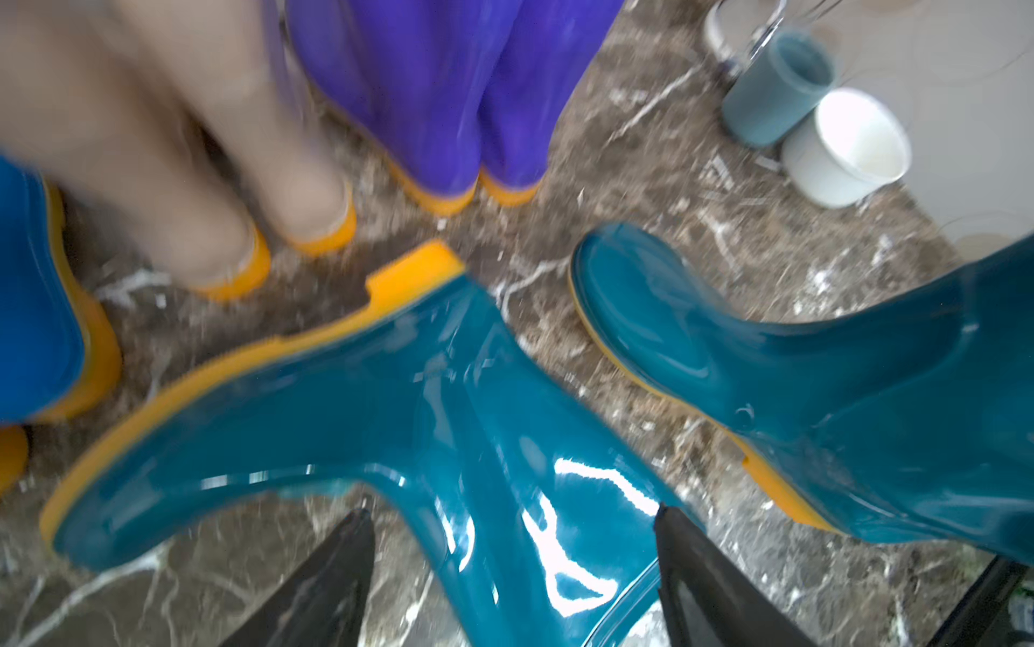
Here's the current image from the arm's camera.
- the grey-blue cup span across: 0.072 metres.
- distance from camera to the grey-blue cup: 0.343 metres.
